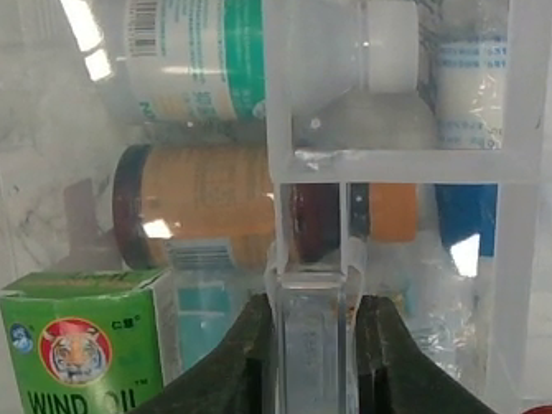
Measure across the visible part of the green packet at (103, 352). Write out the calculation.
Real span ~ 3.4 cm
Opposite edges: (12, 360), (176, 347)
Apparent span = sqrt((176 - 12)**2 + (360 - 347)**2) = 165 px
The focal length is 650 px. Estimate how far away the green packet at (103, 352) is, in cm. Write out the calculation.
Depth = focal length * real span / apparent span = 650 * 3.4 / 165 = 13.4 cm
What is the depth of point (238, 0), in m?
0.189
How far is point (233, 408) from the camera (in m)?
0.087
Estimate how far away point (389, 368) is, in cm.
9.8
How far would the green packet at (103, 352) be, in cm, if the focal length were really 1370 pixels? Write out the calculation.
Depth = focal length * real span / apparent span = 1370 * 3.4 / 165 = 28.2 cm
